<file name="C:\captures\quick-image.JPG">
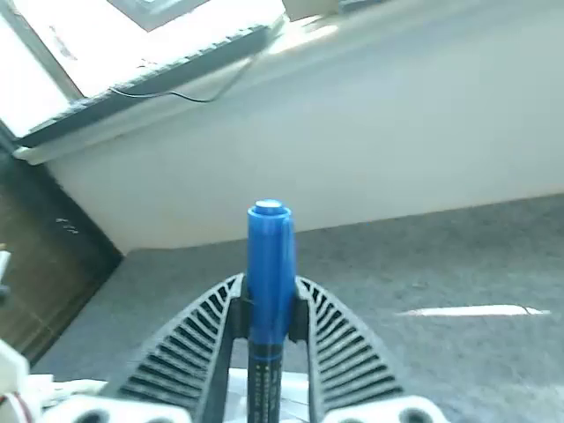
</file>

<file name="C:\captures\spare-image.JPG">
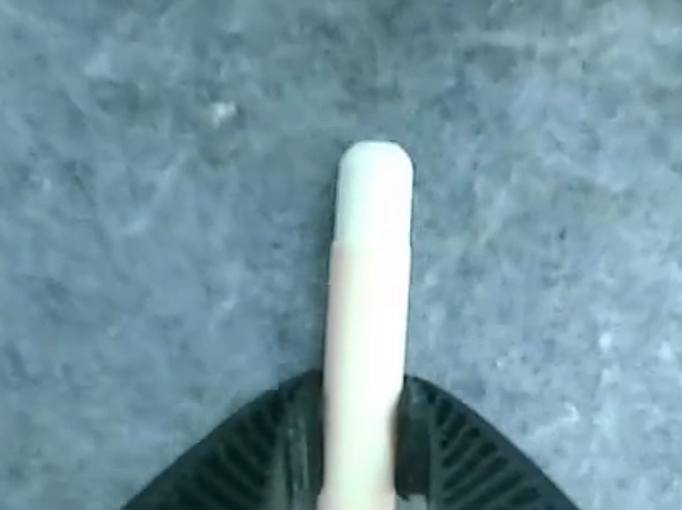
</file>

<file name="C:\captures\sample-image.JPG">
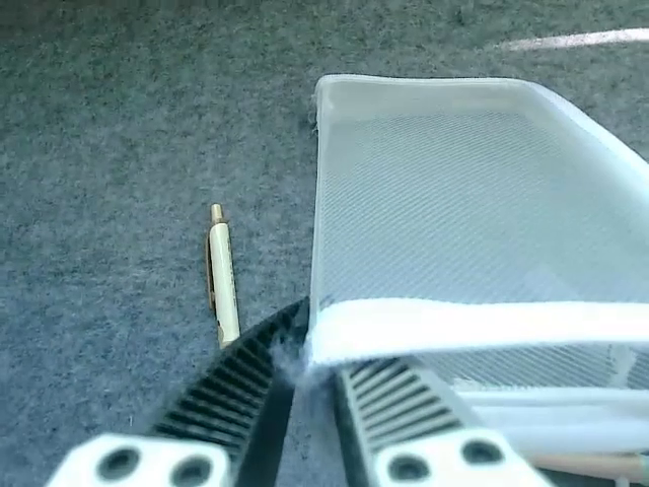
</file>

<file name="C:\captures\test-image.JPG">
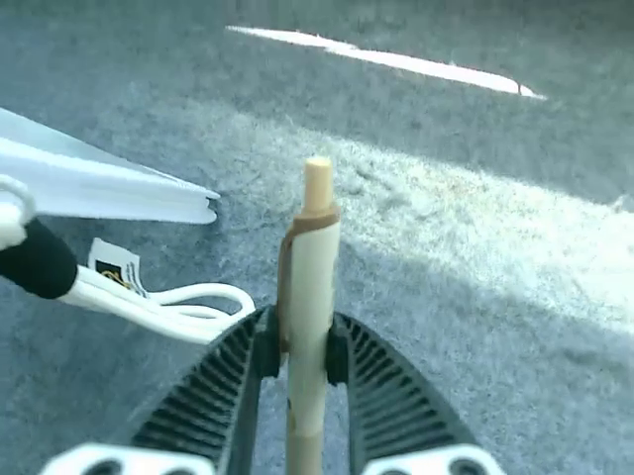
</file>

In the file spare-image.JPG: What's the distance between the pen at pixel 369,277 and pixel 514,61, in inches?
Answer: around 1.5 inches
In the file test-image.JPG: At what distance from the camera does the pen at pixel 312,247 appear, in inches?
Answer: around 4.4 inches
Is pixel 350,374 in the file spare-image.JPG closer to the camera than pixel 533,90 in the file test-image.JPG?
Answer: yes
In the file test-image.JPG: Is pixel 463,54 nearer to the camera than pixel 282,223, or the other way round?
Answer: pixel 282,223
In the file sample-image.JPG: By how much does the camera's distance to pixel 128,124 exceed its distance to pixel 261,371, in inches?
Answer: around 7.1 inches
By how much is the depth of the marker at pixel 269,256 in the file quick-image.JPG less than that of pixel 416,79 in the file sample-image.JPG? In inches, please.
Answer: 5.9 inches
